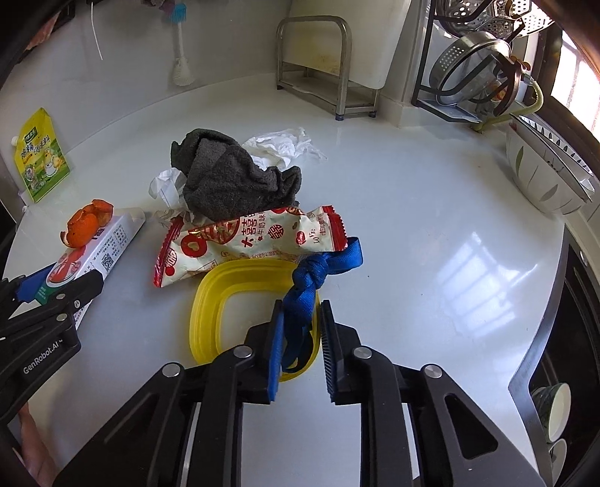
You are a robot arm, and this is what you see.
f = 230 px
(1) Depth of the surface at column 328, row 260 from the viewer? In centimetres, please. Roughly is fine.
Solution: I'd estimate 12 cm.
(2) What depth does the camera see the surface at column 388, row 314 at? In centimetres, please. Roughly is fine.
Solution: I'd estimate 14 cm.
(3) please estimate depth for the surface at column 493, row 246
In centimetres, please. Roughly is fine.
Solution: Its depth is about 18 cm.
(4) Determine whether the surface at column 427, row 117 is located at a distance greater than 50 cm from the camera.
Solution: Nope
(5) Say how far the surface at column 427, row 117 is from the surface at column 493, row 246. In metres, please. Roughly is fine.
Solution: approx 0.27 m
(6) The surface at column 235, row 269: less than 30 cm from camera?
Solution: Yep
